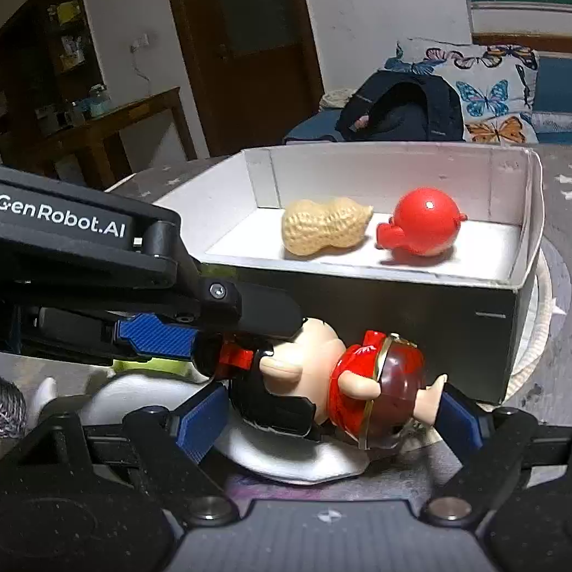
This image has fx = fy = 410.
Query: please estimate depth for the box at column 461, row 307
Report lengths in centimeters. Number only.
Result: 16.0
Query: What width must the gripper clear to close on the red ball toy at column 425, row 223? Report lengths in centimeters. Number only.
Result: 4.6
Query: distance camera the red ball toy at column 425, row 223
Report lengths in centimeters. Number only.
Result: 26.6
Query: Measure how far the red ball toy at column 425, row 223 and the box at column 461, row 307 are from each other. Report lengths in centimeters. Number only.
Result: 11.9
